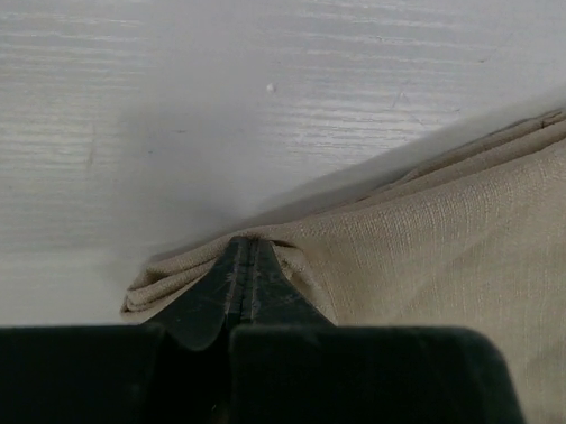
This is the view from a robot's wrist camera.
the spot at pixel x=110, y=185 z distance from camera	139 mm
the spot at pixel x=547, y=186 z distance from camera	156 mm
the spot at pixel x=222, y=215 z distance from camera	152 mm
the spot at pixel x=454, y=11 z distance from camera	129 mm
